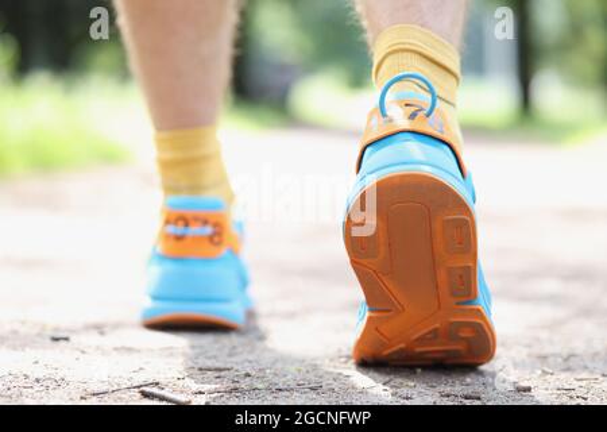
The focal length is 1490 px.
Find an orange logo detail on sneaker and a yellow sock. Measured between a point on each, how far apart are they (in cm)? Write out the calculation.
Orange logo detail on sneaker: at (196, 234), depth ≈ 125.1 cm
Yellow sock: at (420, 61), depth ≈ 104.0 cm
Difference in the image plane ≈ 21.1 cm
Depth difference = 125.1 − 104.0 = 21.1 cm
Straight-line distance = √(difference in the image plane² + depth difference²) = √(21.1² + 21.1²) = 29.8 cm
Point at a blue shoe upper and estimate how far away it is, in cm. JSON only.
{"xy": [197, 277], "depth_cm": 123.6}
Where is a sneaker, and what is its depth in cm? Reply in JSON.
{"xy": [417, 240], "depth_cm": 97.1}
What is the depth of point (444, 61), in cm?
104.7
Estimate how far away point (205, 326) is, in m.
1.24
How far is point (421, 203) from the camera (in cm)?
96.1
